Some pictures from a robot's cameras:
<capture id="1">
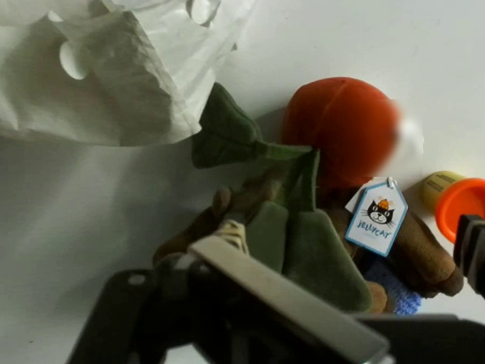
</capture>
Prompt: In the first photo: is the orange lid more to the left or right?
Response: right

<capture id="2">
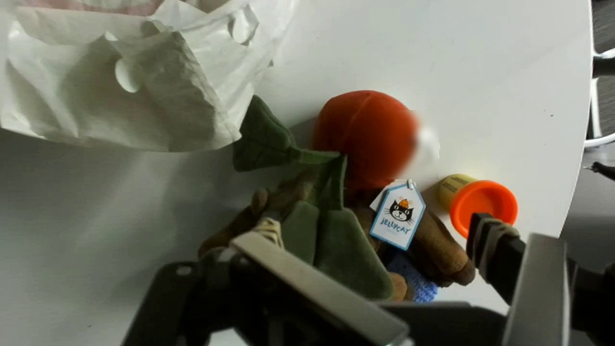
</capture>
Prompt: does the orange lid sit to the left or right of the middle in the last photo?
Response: right

